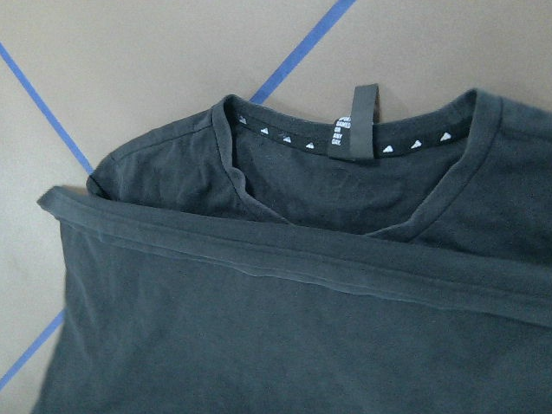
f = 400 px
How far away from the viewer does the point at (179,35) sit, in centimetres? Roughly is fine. 34 centimetres.
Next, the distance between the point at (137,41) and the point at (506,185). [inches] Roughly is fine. 13 inches.
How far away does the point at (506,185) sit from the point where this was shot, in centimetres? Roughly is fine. 26 centimetres.
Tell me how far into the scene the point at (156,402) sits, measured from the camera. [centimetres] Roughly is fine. 39 centimetres.
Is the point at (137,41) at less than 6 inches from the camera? No.
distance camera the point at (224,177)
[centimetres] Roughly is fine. 33 centimetres.
